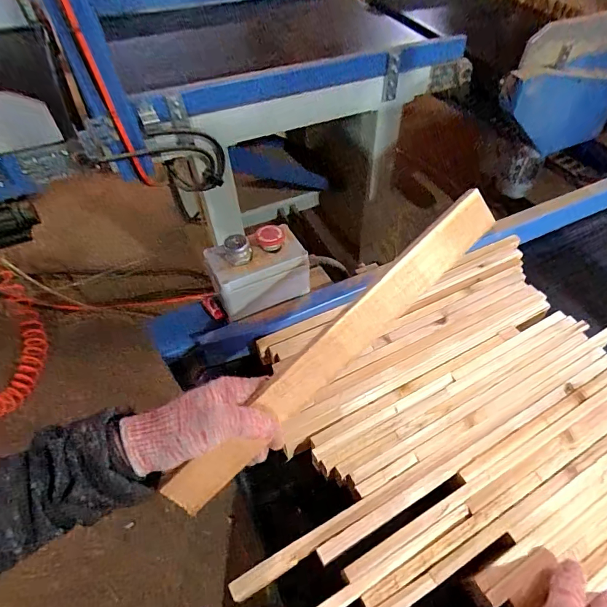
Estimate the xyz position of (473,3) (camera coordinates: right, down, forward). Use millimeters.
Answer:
(829, -1431, 1974)

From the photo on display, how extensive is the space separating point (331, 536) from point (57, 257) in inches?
78.93

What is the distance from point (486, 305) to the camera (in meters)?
0.595

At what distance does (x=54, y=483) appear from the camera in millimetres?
349

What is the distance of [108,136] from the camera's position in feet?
3.253

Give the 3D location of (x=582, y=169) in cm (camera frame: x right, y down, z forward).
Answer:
(116.4, -55.4, 161.0)

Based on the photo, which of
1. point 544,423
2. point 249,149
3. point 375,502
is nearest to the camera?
point 375,502

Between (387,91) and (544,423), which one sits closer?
(544,423)

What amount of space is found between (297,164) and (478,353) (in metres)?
1.288

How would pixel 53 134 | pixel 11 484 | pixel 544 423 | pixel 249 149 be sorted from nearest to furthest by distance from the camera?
pixel 11 484, pixel 544 423, pixel 53 134, pixel 249 149

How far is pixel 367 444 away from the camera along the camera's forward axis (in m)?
0.465

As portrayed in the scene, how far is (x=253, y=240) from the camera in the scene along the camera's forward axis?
552mm

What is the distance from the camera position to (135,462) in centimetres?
37.3

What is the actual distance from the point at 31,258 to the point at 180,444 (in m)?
1.973

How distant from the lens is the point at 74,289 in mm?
1870

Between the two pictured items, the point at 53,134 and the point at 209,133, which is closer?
the point at 53,134

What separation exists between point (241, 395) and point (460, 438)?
0.270m

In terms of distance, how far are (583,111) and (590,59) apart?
172mm

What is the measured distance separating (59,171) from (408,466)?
3.458 feet

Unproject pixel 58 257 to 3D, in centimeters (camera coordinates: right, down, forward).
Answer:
(-111.9, -20.0, 198.3)

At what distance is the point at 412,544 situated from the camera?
392 millimetres

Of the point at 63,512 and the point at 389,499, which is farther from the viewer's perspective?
the point at 389,499

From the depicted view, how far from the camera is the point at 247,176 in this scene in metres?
1.663
